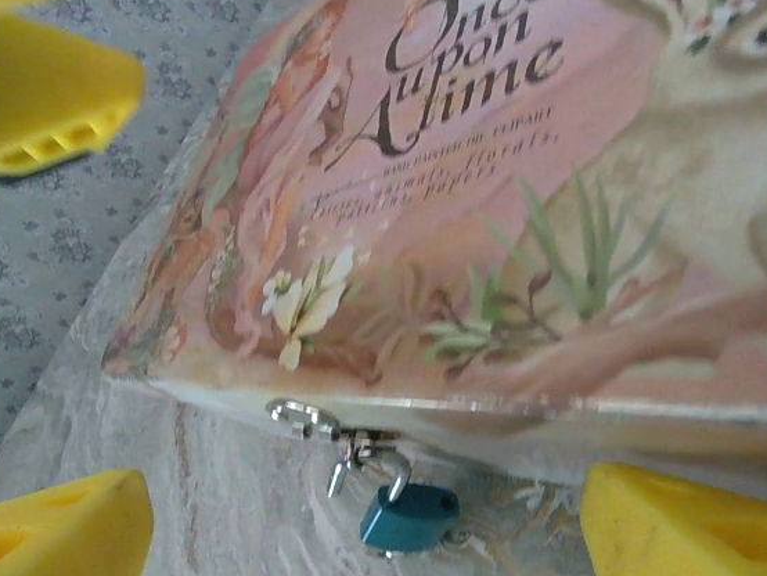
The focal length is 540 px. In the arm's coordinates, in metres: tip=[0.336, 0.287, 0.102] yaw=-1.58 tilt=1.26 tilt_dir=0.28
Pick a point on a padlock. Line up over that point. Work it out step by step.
Padlock: at (407, 518)
Spot straight below the gripper: (580, 575)
Error right in the picture ≈ -0.036 m
Error up in the picture ≈ 0.016 m
Picture right, in the arm's axes = (cos(yaw), sin(yaw)) = (cos(-1.58), sin(-1.58)) = (-0.009, -1.000)
Picture up, in the arm's axes = (-sin(yaw), cos(yaw)) = (1.000, -0.009)
Move = error right × picture right + error up × picture up = -0.036 × (-0.009, -1.000) + 0.016 × (1.000, -0.009) = (0.016, 0.036) m
Target = tip + move = (0.336, 0.287) + (0.016, 0.036) = (0.352, 0.323) m
Distance to move = √(0.016² + 0.036²) = 0.039 m
Lined up to begin with (within 0.02 m)? 0.039 ≥ 0.02, so no
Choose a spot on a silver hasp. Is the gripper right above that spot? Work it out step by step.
Silver hasp: at (310, 420)
Spot straight below the gripper: (580, 575)
Error right in the picture ≈ -0.024 m
Error up in the picture ≈ 0.025 m
Picture right, in the arm's axes = (cos(yaw), sin(yaw)) = (cos(-1.58), sin(-1.58)) = (-0.009, -1.000)
Picture up, in the arm's axes = (-sin(yaw), cos(yaw)) = (1.000, -0.009)
Move = error right × picture right + error up × picture up = -0.024 × (-0.009, -1.000) + 0.025 × (1.000, -0.009) = (0.025, 0.024) m
Target = tip + move = (0.336, 0.287) + (0.025, 0.024) = (0.361, 0.311) m
Distance to move = √(0.025² + 0.024²) = 0.035 m
Lined up (within 0.02 m)? 0.035 ≥ 0.02, so no
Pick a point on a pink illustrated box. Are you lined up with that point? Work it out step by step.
Pink illustrated box: at (539, 233)
Spot straight below the gripper: (580, 575)
Error right in the picture ≈ 0.042 m (measured parallel to the ground, though from here the point appears left of the landing spot)
Error up in the picture ≈ 0.033 m
Picture right, in the arm's axes = (cos(yaw), sin(yaw)) = (cos(-1.58), sin(-1.58)) = (-0.009, -1.000)
Picture up, in the arm's axes = (-sin(yaw), cos(yaw)) = (1.000, -0.009)
Move = error right × picture right + error up × picture up = 0.042 × (-0.009, -1.000) + 0.033 × (1.000, -0.009) = (0.033, -0.042) m
Target = tip + move = (0.336, 0.287) + (0.033, -0.042) = (0.369, 0.245) m
Distance to move = √(0.033² + (-0.042)²) = 0.053 m
Lined up (within 0.02 m)? 0.053 ≥ 0.02, so no
